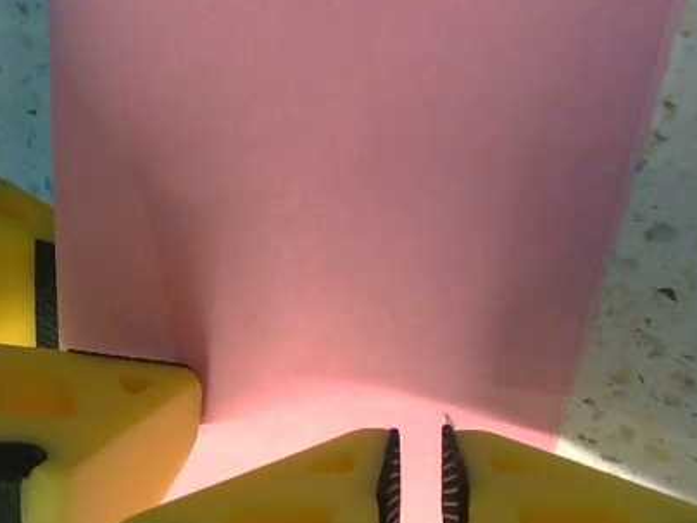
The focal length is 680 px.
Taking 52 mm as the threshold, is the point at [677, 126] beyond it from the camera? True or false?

True.

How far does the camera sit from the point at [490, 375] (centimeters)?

10.3 cm.

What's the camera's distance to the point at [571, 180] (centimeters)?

8.7 cm.

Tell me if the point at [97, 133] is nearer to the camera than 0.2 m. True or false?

True.

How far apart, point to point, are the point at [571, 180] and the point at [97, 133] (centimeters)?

8.7 cm.

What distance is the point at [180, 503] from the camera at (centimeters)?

7.3 cm.

